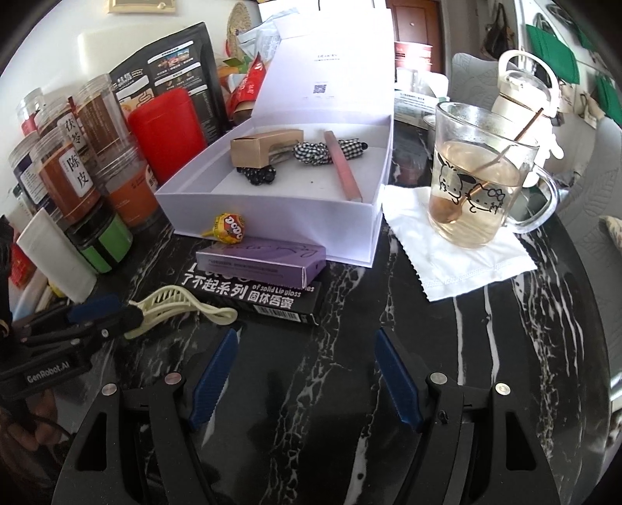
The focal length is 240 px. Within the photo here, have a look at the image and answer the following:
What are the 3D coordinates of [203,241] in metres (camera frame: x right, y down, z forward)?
(-0.107, -0.025, 0.234)

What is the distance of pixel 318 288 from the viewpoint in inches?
6.12

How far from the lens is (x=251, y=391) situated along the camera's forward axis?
0.441 feet

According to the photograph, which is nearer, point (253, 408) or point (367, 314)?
point (253, 408)

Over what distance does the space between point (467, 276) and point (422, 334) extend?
0.212 ft

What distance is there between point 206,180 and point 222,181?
29 mm

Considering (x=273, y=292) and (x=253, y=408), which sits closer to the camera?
(x=253, y=408)

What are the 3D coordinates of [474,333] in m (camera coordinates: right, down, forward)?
(0.118, 0.047, 0.132)

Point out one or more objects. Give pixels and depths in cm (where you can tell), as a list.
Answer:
- white napkin (459, 253): 17.3 cm
- glass mug (482, 175)
- red canister (167, 132): 24.8 cm
- tan carton (264, 150): 24.3 cm
- purple box (261, 258): 15.5 cm
- black lip-gloss box (268, 299): 15.5 cm

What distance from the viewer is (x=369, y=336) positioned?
148 mm

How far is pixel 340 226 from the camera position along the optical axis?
16.2cm

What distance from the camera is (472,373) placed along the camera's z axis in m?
0.12

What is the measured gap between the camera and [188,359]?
0.15m

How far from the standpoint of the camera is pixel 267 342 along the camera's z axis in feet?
0.51

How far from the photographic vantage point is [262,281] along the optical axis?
15.9 cm

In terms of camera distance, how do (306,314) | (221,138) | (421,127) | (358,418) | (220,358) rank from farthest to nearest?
1. (421,127)
2. (221,138)
3. (306,314)
4. (358,418)
5. (220,358)

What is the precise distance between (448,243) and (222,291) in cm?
18.8

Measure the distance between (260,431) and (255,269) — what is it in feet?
0.35
